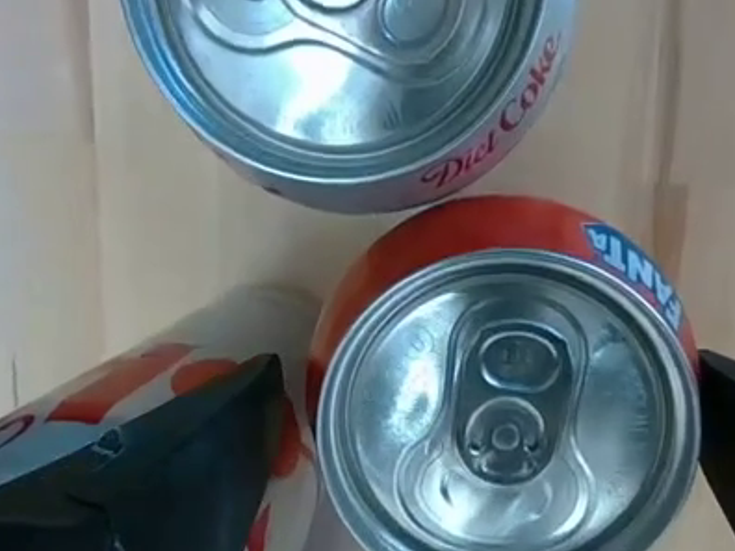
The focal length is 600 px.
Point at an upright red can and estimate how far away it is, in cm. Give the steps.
Location: (502, 407)
Edge pixels: (311, 409), (695, 392)
Apparent span = √((695 - 311)² + (409 - 392)²) = 384 px
Real span ≈ 5.9 cm
Depth = focal length × real span / apparent span = 600 × 5.9 / 384 = 9.2 cm
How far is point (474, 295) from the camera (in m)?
0.09
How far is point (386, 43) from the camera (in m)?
0.08
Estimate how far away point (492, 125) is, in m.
0.08
